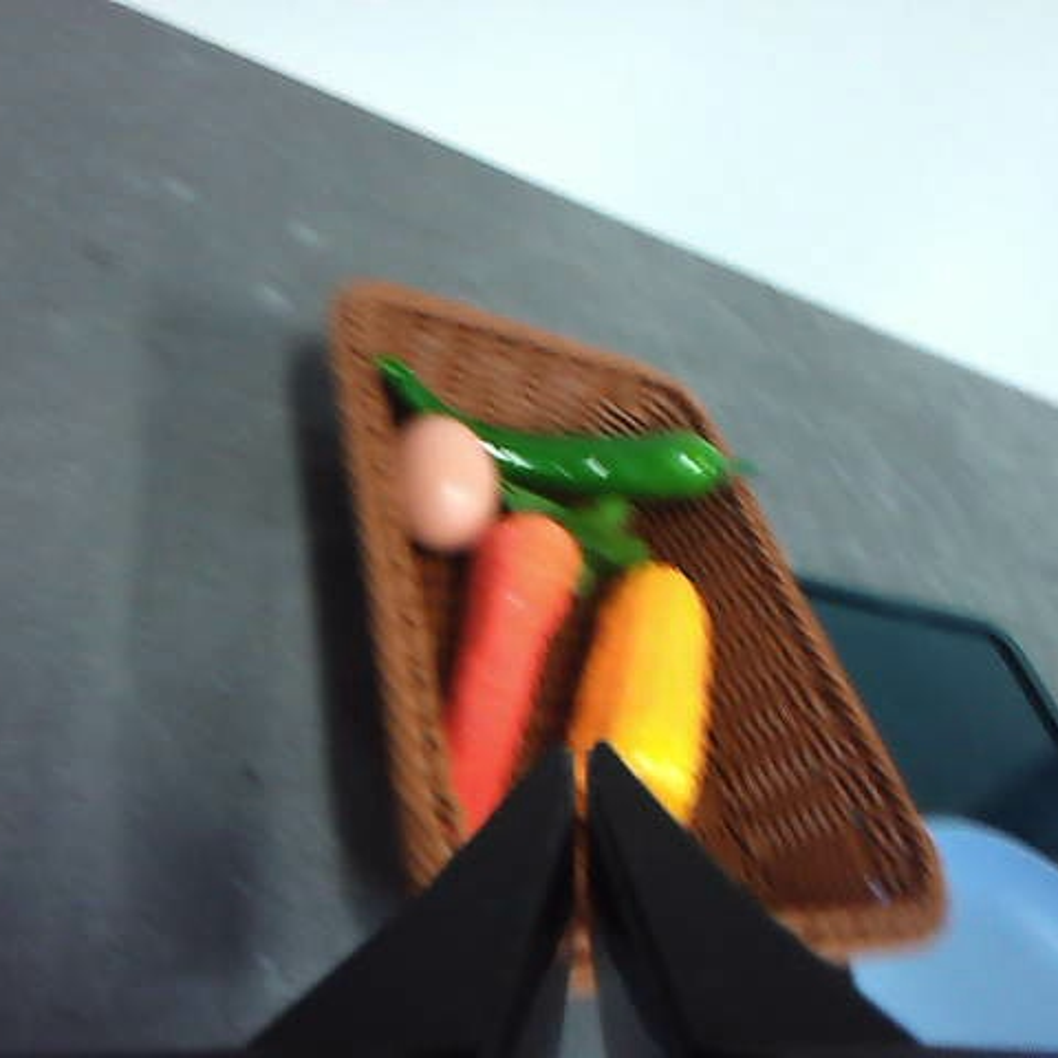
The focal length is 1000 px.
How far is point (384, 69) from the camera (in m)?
0.687
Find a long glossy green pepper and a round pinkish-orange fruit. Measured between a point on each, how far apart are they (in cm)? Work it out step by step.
Long glossy green pepper: pixel (587, 457), depth ≈ 45.5 cm
Round pinkish-orange fruit: pixel (446, 481), depth ≈ 38.6 cm
Offset in the image plane ≈ 5.7 cm
Depth offset = 45.5 − 38.6 = 6.9 cm
Distance = √(offset in the image plane² + depth offset²) = √(5.7² + 6.9²) = 8.9 cm
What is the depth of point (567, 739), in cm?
37.9
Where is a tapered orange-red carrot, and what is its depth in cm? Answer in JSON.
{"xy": [505, 653], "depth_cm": 34.7}
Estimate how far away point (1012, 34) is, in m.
0.756
